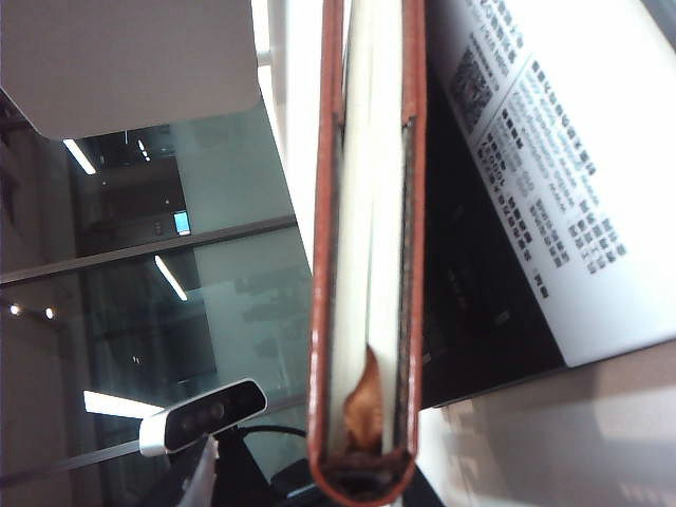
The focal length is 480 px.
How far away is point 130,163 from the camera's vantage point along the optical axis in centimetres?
317.9

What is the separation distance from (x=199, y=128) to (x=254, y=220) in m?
0.79

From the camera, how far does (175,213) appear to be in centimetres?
301.6

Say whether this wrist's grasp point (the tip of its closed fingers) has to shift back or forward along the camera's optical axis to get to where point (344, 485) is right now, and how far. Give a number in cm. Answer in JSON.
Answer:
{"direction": "back", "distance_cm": 1.7}

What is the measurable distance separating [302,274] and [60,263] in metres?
1.41

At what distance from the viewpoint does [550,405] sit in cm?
17.3

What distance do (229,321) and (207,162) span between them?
42.05 inches

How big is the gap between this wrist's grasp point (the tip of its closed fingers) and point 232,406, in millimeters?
215

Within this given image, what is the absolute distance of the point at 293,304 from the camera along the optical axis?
273.0 centimetres

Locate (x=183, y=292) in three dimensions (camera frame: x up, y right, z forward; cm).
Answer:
(-23.3, -93.3, 279.2)

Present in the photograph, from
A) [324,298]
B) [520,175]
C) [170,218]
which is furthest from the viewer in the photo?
[170,218]

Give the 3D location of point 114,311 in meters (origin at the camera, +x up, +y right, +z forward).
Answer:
(-0.341, -1.323, 2.782)

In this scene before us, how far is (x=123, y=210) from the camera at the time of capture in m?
3.06

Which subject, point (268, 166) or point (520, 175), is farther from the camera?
point (268, 166)

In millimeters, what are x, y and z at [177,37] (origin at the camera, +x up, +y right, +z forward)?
(268, -207, 602)

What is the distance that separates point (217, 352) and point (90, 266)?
36.94 inches

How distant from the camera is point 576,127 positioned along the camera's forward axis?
0.318ft

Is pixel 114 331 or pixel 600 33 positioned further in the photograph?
pixel 114 331

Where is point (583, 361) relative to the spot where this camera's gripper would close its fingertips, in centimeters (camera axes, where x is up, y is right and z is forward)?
(1.2, 6.4, 1.6)

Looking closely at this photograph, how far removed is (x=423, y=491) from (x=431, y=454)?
276 mm

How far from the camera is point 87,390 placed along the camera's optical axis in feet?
8.68

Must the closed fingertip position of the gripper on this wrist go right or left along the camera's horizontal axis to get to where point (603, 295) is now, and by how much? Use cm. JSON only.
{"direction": "right", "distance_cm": 6.3}

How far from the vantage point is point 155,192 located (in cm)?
308.1

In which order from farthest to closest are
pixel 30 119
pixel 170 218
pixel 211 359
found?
pixel 170 218 → pixel 211 359 → pixel 30 119

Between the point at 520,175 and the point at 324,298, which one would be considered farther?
the point at 520,175

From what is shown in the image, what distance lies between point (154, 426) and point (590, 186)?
10.16 inches

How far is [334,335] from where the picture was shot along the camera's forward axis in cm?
8.5
